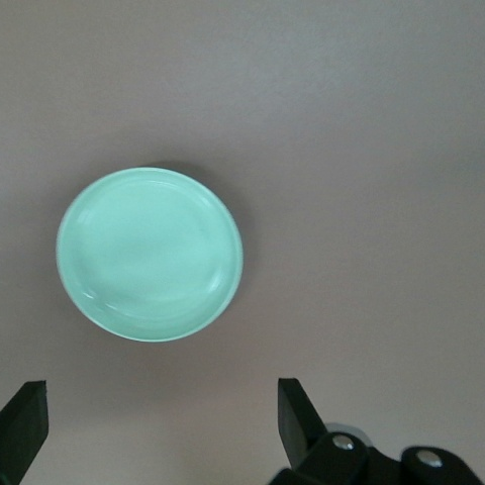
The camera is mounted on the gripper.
- Would the mint green plate at (149, 250) go between two walls 0.1 metres apart?
= no
